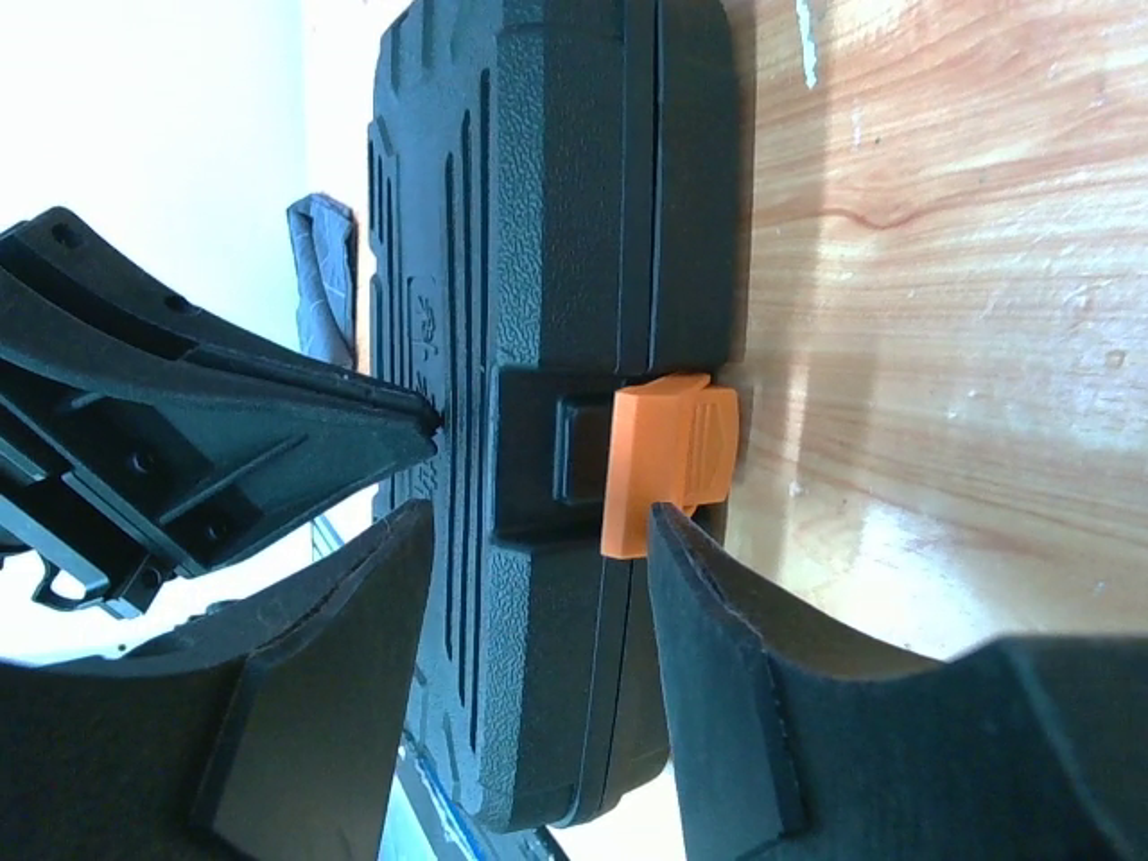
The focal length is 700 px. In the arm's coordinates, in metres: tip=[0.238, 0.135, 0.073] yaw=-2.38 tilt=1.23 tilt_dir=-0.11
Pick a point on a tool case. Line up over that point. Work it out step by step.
Tool case: pixel (551, 147)
Going straight down, the gripper lands at: (619, 509)
Gap right in the image ≈ -0.003 m
Gap up in the image ≈ 0.079 m
Image right, in the arm's axes = (cos(yaw), sin(yaw)) = (cos(-2.38), sin(-2.38)) = (-0.724, -0.690)
Image up, in the arm's axes = (-sin(yaw), cos(yaw)) = (0.690, -0.724)
Move = gap right × image right + gap up × image up = -0.003 × (-0.724, -0.690) + 0.079 × (0.690, -0.724) = (0.057, -0.055) m
Target = tip + move = (0.238, 0.135) + (0.057, -0.055) = (0.295, 0.080) m
Distance to move = √(0.057² + (-0.055)²) = 0.079 m
Lined up already (within 0.02 m)? 0.079 ≥ 0.02, so no
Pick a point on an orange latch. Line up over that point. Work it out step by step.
Orange latch: pixel (675, 422)
Going straight down, the gripper lands at: (619, 509)
Gap right in the image ≈ 0.005 m
Gap up in the image ≈ 0.020 m
Image right, in the arm's axes = (cos(yaw), sin(yaw)) = (cos(-2.38), sin(-2.38)) = (-0.724, -0.690)
Image up, in the arm's axes = (-sin(yaw), cos(yaw)) = (0.690, -0.724)
Move = gap right × image right + gap up × image up = 0.005 × (-0.724, -0.690) + 0.020 × (0.690, -0.724) = (0.010, -0.018) m
Target = tip + move = (0.238, 0.135) + (0.010, -0.018) = (0.248, 0.117) m
Distance to move = √(0.010² + (-0.018)²) = 0.021 m
Lined up already (within 0.02 m)? 0.021 ≥ 0.02, so no
